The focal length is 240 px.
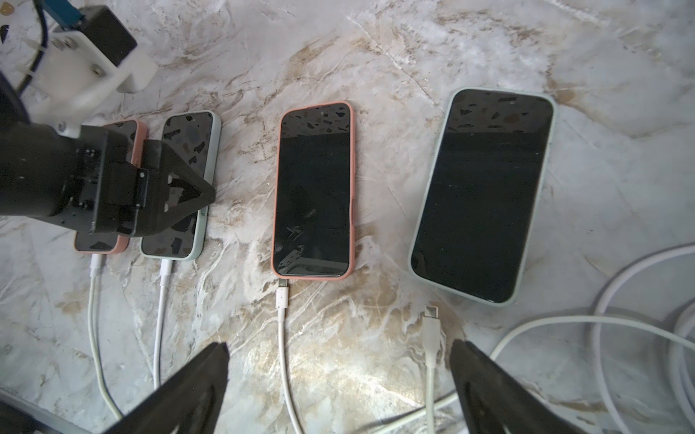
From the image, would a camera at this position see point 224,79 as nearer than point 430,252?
No

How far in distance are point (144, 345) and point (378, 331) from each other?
0.761 feet

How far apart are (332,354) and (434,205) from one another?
13.6cm

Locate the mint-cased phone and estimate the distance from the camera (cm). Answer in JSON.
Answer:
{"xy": [188, 135], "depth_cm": 26.0}

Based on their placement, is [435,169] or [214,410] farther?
[435,169]

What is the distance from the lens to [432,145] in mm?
204

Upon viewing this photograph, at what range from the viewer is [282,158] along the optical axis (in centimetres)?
22.7

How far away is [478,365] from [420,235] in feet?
0.360

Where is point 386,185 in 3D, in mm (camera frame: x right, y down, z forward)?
(37, -24, 208)

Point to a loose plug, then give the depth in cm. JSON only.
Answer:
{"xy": [430, 323], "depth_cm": 15.5}

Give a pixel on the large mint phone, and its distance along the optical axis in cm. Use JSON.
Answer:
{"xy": [481, 195], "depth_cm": 17.7}

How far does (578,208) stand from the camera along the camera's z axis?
17.0cm

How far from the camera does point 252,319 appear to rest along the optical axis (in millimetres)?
217

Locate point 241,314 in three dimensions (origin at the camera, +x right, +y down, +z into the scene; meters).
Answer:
(-0.091, 0.084, 0.220)

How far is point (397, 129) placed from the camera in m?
0.215

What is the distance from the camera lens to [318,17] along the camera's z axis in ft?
0.855

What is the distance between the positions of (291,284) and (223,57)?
0.259 m

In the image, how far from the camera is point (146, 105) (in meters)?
0.305

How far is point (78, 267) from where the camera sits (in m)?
0.284

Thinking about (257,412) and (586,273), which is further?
(257,412)
